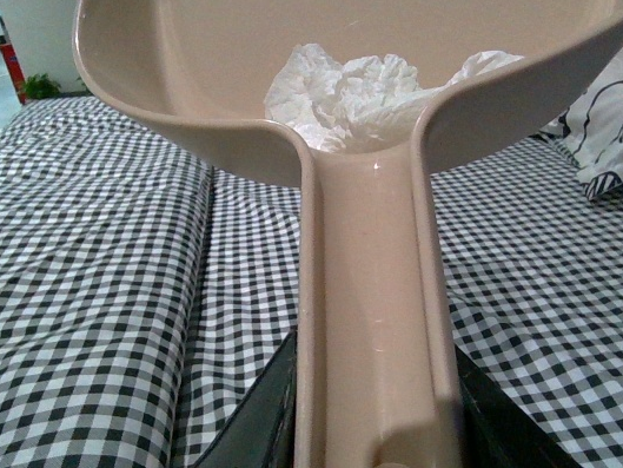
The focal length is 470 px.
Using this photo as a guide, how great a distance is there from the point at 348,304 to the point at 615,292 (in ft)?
1.86

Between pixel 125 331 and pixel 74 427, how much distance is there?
0.11 meters

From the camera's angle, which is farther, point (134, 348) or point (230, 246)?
point (230, 246)

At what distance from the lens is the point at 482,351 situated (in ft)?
1.53

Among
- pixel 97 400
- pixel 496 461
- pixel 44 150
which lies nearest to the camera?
pixel 496 461

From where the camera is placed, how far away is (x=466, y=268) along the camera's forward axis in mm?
610

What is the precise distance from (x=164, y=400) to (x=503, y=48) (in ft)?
1.13

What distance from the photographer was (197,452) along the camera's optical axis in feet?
1.28

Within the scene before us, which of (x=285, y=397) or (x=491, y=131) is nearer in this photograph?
(x=285, y=397)

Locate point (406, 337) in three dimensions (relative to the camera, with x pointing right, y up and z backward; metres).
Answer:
(0.018, -0.019, -0.085)

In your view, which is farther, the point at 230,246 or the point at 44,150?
the point at 44,150

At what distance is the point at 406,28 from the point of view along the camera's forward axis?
188mm

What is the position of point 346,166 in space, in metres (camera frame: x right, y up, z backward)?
(0.009, 0.016, -0.113)

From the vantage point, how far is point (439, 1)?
0.613ft

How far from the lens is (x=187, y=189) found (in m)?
0.78

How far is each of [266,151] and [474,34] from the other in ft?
0.36

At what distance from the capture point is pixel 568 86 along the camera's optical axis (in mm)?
111

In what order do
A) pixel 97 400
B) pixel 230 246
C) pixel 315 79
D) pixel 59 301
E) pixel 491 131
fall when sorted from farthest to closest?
pixel 230 246
pixel 59 301
pixel 97 400
pixel 315 79
pixel 491 131

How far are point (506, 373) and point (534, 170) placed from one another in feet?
1.90

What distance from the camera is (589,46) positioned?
0.329ft

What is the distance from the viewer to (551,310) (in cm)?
51.4

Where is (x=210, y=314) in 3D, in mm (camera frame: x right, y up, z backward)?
(-122, -97, -566)
